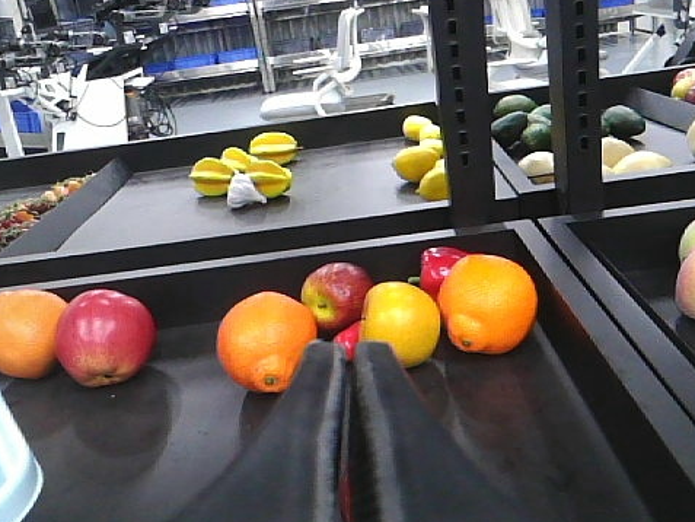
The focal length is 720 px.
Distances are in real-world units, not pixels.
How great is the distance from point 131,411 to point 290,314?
7.07 inches

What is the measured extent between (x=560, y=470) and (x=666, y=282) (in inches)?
13.37

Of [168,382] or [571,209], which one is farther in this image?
[571,209]

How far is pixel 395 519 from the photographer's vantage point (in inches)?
2.79

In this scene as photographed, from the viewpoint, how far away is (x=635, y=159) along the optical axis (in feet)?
3.25

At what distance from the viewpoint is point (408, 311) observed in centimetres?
66.6

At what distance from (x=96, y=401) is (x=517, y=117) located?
0.90 m

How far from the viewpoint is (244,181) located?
49.15 inches

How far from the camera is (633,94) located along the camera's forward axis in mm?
1521

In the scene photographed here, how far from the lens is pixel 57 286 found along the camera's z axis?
0.84m

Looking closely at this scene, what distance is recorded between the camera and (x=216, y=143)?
1.59 meters

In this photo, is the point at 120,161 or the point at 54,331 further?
the point at 120,161

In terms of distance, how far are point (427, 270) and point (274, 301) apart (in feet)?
0.56

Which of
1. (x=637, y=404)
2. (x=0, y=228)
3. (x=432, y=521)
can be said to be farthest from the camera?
(x=0, y=228)

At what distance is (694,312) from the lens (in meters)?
0.69

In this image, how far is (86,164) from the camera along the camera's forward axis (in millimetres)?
1604

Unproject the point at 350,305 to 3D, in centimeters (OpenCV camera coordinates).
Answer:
(0.4, 4.6, 75.1)

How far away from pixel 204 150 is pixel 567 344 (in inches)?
44.65

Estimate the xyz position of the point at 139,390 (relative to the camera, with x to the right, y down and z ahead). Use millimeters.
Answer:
(-209, 129, 738)

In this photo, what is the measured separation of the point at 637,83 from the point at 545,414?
3.749 ft

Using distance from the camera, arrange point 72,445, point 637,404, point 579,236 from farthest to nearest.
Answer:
point 579,236
point 72,445
point 637,404

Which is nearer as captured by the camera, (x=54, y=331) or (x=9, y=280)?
(x=54, y=331)

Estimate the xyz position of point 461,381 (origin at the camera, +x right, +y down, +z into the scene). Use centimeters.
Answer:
(10.3, 10.8, 66.1)
